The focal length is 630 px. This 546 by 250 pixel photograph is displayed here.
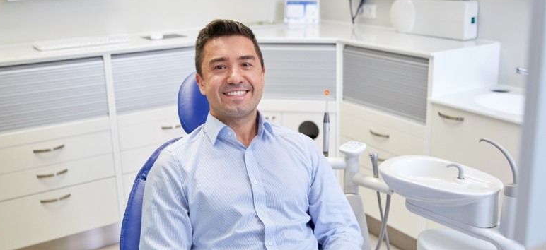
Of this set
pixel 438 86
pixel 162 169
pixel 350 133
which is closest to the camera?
pixel 162 169

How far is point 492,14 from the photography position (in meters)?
2.99

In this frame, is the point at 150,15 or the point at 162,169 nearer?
the point at 162,169

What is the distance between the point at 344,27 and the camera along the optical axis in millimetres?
3694

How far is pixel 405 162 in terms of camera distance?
2.03 meters

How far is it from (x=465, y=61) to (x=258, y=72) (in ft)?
4.74

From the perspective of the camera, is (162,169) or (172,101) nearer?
(162,169)

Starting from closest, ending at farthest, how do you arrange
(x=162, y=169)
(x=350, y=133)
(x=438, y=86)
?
(x=162, y=169)
(x=438, y=86)
(x=350, y=133)

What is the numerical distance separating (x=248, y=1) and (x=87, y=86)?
1.33 m

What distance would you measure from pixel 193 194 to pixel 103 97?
5.23 feet

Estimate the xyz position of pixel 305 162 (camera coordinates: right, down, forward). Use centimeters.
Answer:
(9, 10, 175)

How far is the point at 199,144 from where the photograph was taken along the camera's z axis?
5.56 feet

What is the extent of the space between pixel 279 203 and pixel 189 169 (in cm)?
26

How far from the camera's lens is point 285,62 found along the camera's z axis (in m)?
3.32

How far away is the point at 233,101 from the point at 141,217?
0.38 m

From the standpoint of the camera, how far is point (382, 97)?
3046 millimetres

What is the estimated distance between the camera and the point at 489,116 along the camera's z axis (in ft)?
8.16

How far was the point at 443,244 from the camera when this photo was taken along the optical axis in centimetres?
202

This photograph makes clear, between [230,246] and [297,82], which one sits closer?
[230,246]

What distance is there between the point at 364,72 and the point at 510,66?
0.68m

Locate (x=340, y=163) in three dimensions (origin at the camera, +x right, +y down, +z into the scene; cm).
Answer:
(22, 12, 201)

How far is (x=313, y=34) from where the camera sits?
3.41m

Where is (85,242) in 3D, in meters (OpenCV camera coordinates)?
(-0.97, 0.61, 3.28)
